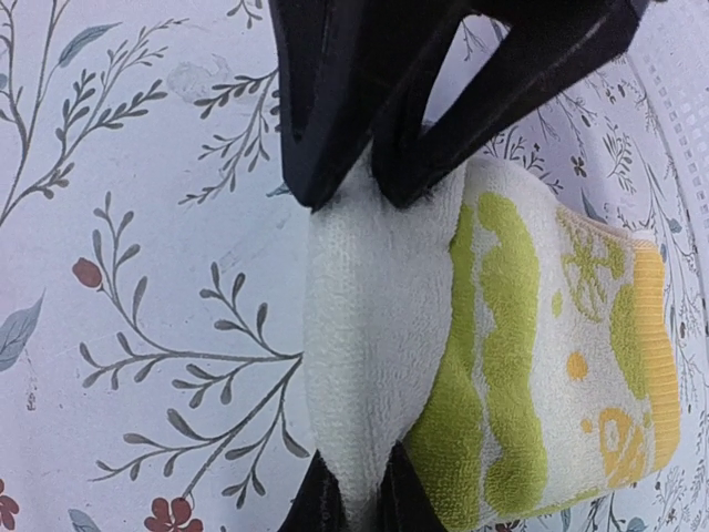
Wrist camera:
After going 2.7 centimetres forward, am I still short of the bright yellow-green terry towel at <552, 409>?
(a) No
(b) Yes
(a)
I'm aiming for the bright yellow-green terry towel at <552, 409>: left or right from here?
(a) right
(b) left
(a)
